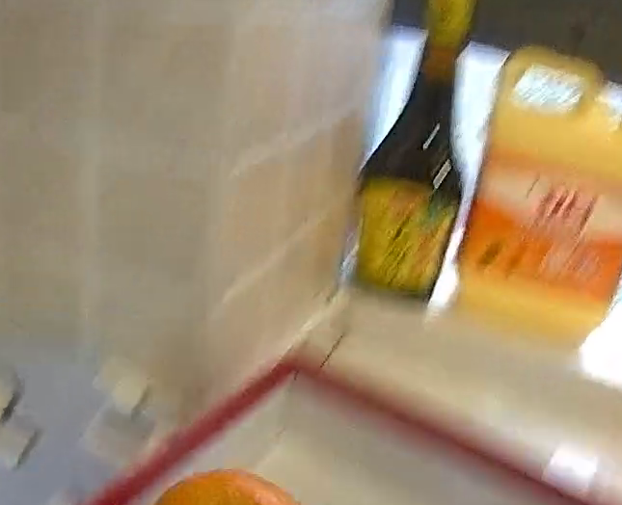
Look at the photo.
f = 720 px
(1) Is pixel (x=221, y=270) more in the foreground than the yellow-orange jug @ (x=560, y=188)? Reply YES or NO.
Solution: YES.
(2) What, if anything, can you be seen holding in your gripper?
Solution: Nothing that can be seen
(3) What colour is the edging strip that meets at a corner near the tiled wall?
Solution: Dark red
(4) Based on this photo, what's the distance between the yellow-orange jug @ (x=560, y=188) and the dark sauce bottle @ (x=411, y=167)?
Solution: 0.121 meters.
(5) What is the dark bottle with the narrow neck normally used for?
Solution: It is normally used for storing and pouring a liquid.
